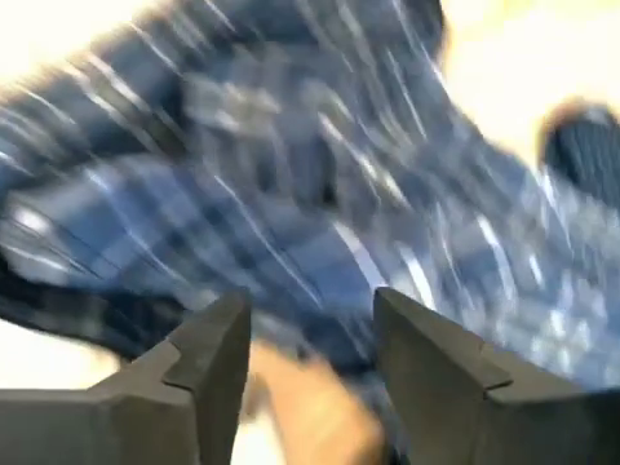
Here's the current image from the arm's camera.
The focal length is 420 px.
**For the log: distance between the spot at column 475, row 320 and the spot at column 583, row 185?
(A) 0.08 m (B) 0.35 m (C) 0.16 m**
C

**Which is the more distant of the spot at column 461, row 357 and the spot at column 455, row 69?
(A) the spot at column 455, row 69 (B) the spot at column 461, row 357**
A

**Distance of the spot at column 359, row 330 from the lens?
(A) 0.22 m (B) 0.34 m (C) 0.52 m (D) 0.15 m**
A

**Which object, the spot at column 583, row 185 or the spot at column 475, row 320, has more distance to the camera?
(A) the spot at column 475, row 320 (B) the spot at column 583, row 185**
B

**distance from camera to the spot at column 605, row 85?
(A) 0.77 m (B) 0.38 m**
B

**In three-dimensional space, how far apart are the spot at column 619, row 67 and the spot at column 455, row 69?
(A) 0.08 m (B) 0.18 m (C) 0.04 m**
B

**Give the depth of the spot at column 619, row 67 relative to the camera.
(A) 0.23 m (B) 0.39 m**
B

